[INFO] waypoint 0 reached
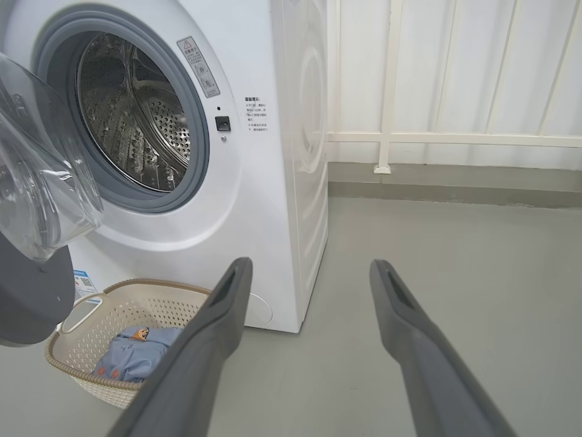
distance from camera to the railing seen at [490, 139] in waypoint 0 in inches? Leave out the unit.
43.0
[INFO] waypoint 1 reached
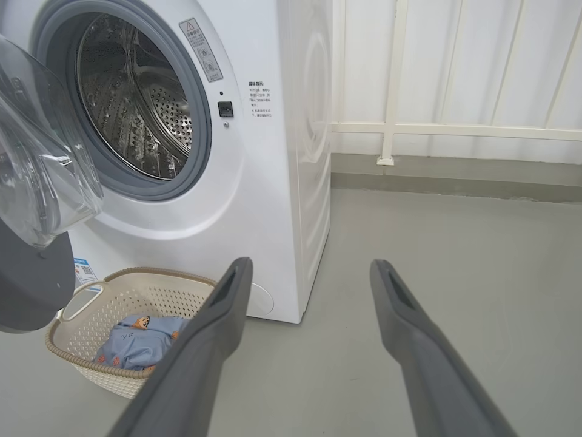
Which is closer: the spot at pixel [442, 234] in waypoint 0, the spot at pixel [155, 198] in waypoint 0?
spot at pixel [155, 198] in waypoint 0
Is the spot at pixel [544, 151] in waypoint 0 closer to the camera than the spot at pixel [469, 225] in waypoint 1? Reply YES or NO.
NO
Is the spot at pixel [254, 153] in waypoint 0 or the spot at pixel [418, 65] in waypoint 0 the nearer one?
spot at pixel [254, 153] in waypoint 0
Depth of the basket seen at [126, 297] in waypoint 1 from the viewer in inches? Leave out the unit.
26.0
